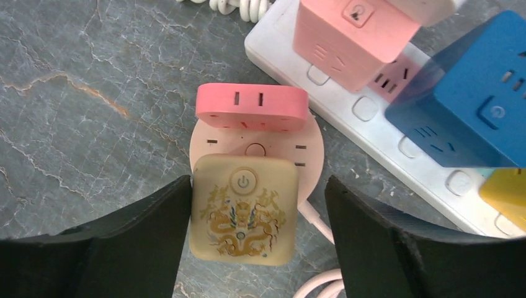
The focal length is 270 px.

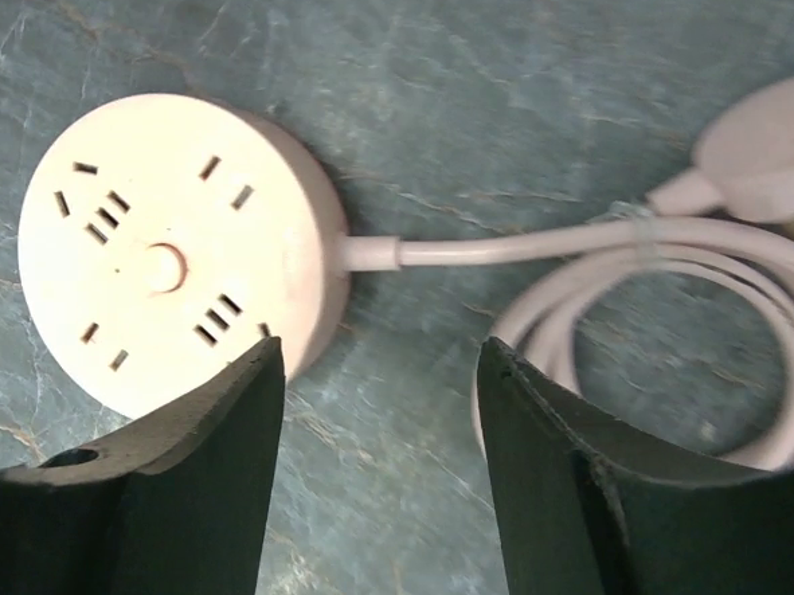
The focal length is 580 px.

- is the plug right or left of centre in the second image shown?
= right
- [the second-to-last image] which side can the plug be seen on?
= right
